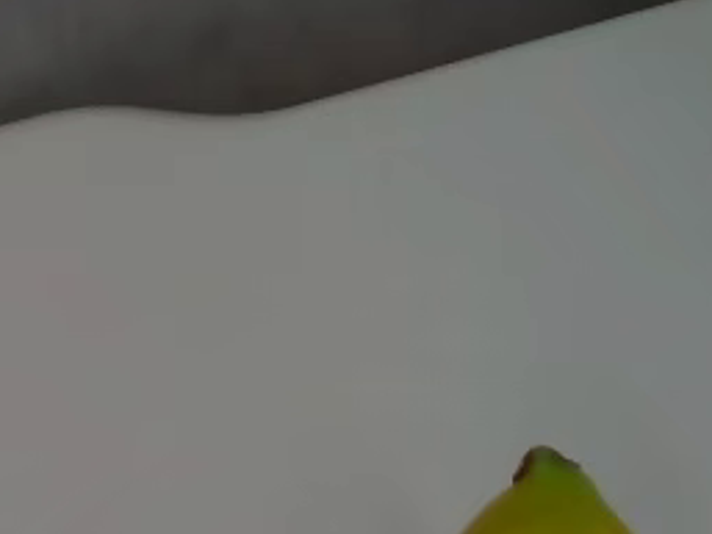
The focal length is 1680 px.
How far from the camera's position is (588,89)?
459mm

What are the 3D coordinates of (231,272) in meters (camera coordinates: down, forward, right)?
(0.001, 0.428, -0.031)

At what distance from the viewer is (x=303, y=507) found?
390mm

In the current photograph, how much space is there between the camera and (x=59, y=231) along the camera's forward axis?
1.432 ft

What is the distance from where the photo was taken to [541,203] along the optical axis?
1.437ft

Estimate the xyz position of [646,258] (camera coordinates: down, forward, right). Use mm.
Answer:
(-1, 426, 70)

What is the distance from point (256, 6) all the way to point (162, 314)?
9.4 centimetres

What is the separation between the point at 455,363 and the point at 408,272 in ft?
0.096

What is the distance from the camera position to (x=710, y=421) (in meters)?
0.397

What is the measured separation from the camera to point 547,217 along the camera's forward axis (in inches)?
17.13

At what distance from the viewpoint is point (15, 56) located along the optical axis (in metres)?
0.450

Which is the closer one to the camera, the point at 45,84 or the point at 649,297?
the point at 649,297

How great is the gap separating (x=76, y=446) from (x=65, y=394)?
1.5cm

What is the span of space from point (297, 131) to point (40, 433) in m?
0.110

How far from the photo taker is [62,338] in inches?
16.44

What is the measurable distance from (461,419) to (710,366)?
2.29 inches

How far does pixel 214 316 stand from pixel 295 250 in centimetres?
2.8

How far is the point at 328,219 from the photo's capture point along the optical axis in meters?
0.437

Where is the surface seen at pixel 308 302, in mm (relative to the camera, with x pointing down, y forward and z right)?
(9, 422, -12)
